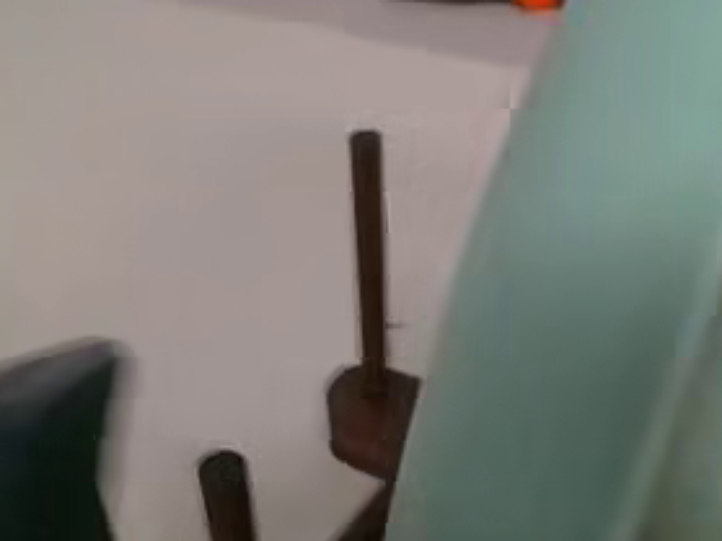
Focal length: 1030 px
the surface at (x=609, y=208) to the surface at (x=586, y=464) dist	2 centimetres.
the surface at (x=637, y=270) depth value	7 centimetres.
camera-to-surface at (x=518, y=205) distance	8 centimetres.
